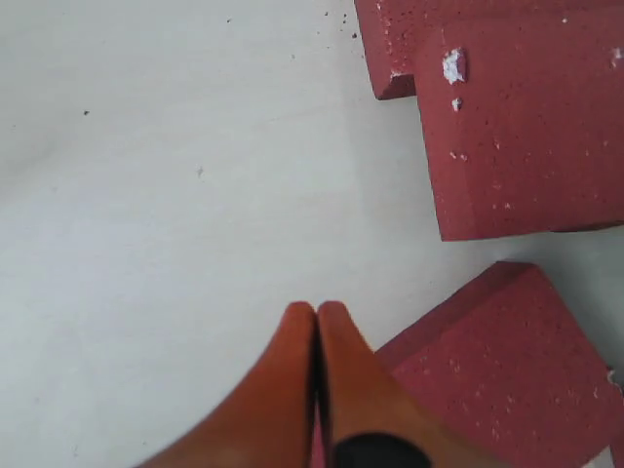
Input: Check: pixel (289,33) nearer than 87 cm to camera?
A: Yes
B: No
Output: A
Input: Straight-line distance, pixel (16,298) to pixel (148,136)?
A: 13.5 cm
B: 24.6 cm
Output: A
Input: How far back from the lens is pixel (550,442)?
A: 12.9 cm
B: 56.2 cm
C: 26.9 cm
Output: C
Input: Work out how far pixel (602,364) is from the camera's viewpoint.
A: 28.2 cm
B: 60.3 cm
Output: A
